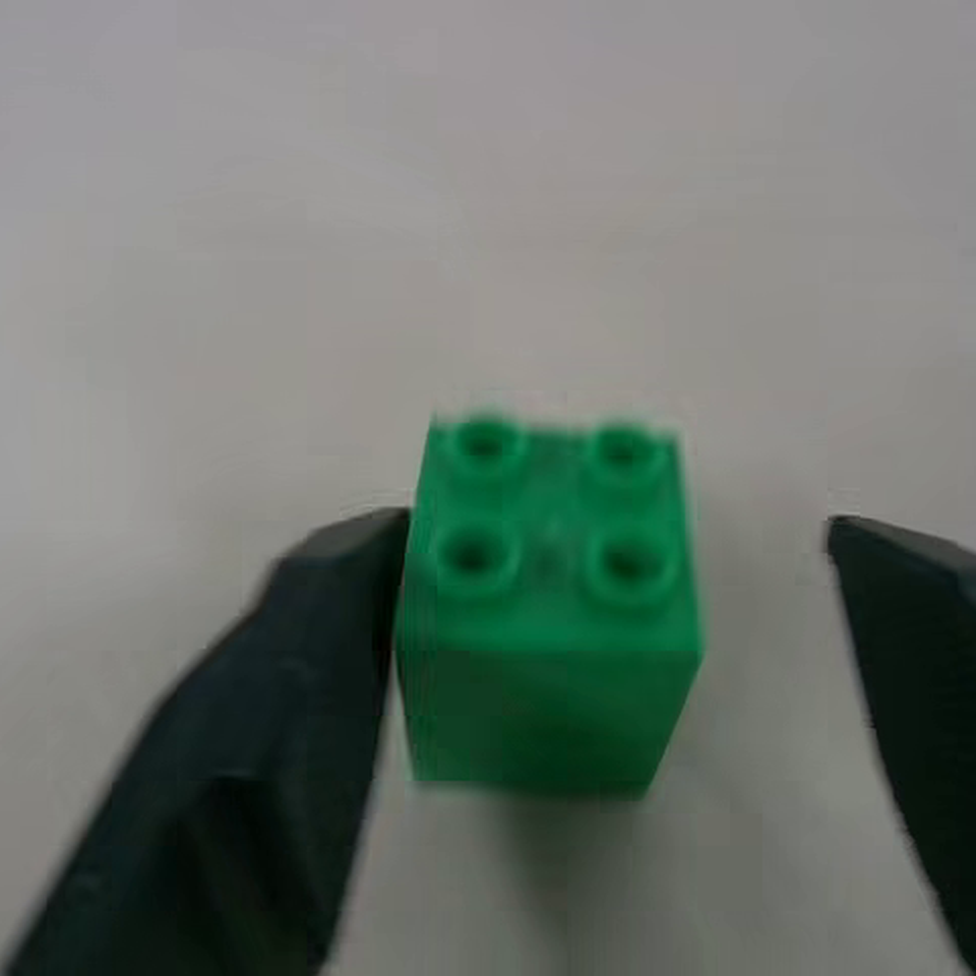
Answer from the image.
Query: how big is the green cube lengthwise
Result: ~4.7 cm
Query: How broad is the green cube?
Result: ~3.2 cm
